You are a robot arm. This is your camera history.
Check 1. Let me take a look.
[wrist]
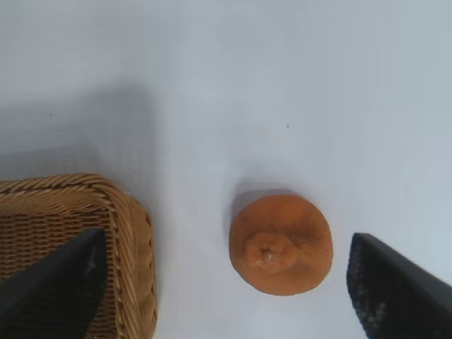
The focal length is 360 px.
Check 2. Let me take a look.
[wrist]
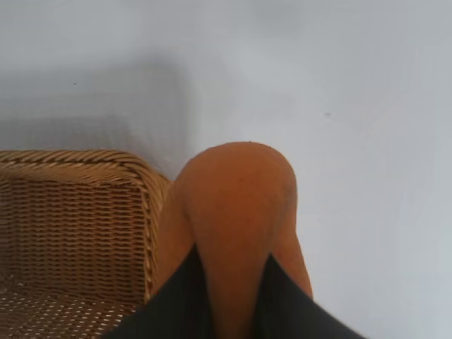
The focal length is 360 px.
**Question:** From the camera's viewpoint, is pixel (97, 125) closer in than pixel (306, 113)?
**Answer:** No

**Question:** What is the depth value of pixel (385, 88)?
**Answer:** 300 mm

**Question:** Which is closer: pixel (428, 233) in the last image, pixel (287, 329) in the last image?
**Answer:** Pixel (287, 329) in the last image

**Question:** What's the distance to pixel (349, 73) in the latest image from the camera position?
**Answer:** 308 mm

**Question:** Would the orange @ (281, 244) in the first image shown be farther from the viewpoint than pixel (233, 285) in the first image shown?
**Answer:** No

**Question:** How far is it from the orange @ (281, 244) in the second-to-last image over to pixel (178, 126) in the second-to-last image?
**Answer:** 158 mm

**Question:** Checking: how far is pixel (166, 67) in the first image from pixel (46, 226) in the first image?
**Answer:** 207 mm

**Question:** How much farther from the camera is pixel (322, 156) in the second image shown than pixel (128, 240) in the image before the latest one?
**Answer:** 49 mm

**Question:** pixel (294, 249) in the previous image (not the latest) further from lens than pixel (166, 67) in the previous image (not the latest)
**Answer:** No

